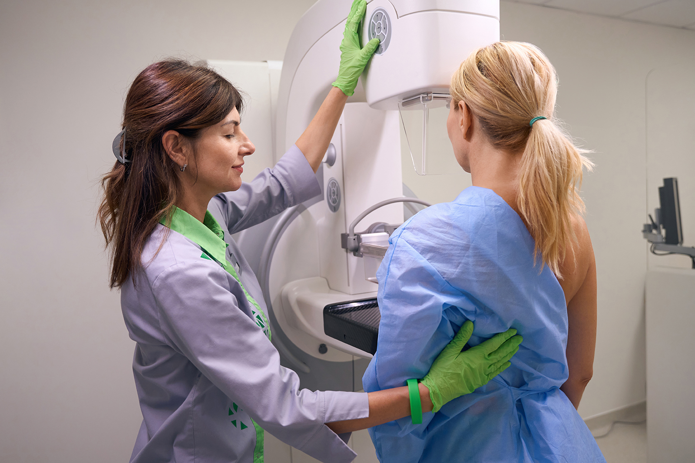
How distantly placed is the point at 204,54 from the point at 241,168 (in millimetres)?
913

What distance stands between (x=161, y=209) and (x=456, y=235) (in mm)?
569

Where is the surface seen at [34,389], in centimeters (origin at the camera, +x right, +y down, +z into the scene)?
(-105, 53, 157)

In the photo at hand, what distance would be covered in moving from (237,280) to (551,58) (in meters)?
2.40

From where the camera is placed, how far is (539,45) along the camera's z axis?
8.43ft

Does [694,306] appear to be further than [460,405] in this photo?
Yes

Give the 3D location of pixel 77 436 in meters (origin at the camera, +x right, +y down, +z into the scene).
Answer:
(-0.94, 0.71, 1.63)

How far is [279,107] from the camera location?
5.42 feet

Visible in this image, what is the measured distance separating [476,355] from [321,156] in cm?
75

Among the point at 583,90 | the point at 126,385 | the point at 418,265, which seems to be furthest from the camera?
the point at 583,90

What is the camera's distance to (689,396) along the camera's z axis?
2297mm

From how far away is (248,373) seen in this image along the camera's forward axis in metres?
0.82

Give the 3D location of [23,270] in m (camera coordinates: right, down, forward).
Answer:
(-1.07, 0.13, 1.54)

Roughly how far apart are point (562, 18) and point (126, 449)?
2.97 metres

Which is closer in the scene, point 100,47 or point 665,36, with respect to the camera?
point 100,47

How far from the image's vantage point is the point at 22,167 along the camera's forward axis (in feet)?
5.00

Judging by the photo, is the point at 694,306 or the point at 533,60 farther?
the point at 694,306

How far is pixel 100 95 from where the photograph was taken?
162 cm

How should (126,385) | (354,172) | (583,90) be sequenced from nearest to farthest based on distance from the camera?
1. (354,172)
2. (126,385)
3. (583,90)

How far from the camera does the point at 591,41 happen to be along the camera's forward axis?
272 centimetres

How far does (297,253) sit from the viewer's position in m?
1.60

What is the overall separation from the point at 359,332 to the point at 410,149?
478 mm

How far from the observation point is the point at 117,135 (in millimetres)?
938
